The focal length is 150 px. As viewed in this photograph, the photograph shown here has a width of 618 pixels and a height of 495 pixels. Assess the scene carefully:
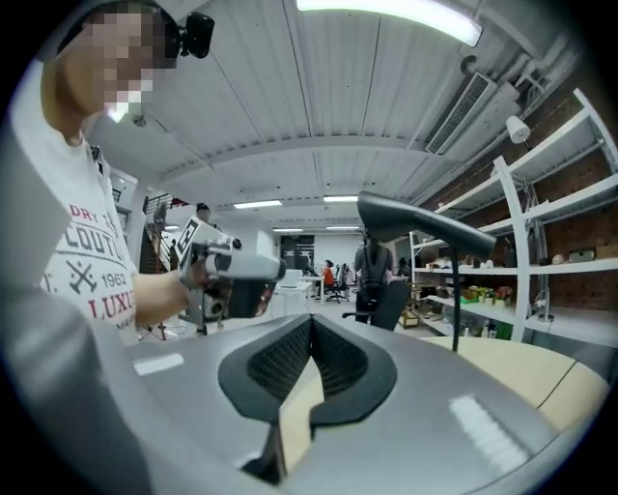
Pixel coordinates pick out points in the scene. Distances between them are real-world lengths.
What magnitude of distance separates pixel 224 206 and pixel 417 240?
531.2 cm

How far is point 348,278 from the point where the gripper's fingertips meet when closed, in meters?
4.421

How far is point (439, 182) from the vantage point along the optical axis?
208.9 cm

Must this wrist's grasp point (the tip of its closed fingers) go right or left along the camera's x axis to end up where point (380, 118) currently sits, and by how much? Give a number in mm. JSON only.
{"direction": "right", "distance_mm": 881}

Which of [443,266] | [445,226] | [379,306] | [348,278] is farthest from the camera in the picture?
[348,278]

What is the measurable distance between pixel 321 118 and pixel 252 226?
4.222m

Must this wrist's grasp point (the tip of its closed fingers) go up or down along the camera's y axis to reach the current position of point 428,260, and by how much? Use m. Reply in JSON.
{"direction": "down", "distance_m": 0.297}

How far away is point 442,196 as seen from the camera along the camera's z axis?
7.192 ft

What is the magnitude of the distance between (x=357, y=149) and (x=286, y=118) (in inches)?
41.38

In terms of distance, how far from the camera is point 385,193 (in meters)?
3.474

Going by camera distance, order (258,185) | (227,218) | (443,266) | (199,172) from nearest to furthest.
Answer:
(443,266) < (199,172) < (258,185) < (227,218)

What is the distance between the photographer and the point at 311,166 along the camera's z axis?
100.22 inches

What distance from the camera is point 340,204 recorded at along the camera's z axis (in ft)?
13.376

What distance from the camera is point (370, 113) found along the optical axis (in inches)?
53.22

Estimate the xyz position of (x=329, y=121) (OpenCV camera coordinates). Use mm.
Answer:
(230, -1598, 1545)

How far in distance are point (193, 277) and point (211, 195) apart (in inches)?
173.93

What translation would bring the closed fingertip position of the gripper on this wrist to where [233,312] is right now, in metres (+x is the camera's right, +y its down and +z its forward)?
(-0.101, 0.041, 0.069)

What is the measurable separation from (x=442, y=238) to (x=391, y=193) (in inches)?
155.30

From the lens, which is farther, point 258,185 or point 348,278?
point 348,278

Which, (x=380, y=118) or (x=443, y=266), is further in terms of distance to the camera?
(x=443, y=266)

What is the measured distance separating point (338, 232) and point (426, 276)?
9.304 feet

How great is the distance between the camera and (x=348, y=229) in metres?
4.682

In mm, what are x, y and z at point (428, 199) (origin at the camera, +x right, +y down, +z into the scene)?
(2613, -1013, 2681)

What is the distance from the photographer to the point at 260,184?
10.180ft

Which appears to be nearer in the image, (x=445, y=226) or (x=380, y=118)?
(x=445, y=226)

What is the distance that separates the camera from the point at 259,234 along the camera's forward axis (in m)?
4.897

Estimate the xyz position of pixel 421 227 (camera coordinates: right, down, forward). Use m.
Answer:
(0.224, -0.035, 0.256)
